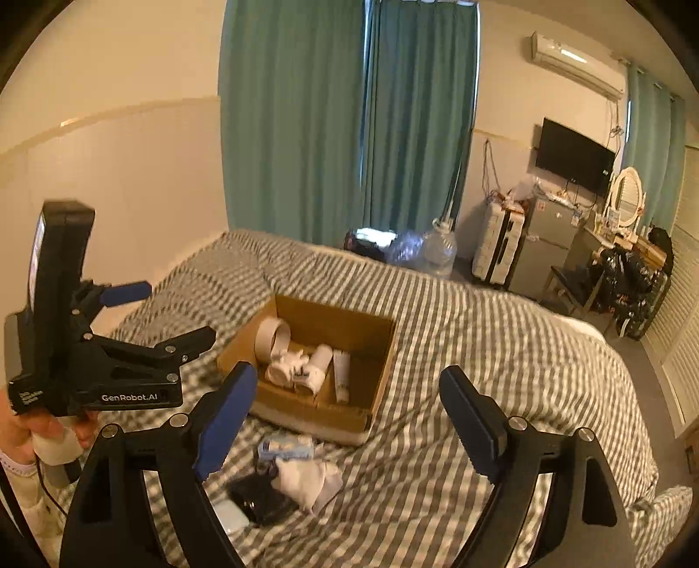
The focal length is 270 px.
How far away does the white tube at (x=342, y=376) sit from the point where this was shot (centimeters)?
That's 44.2 cm.
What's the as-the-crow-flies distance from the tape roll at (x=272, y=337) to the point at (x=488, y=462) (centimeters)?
39.2 cm or so.
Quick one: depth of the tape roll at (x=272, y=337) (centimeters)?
It's about 41.9 cm away.
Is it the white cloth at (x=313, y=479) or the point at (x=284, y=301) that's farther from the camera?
The point at (x=284, y=301) is deeper.
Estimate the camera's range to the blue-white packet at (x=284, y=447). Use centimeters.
Somewhere near 31.0 cm.
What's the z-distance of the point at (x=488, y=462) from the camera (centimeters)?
I'd say 6.5 cm.
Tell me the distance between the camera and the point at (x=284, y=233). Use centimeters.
Its depth is about 152.2 cm.
